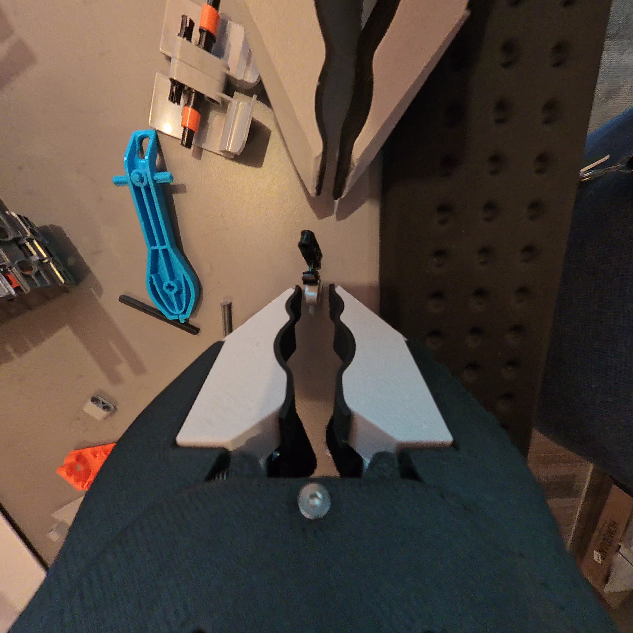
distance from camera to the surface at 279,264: 16 cm.
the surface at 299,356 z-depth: 17 cm.
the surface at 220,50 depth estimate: 12 cm.
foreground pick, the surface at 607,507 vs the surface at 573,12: The surface at 573,12.
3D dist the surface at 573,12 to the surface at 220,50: 15 cm.
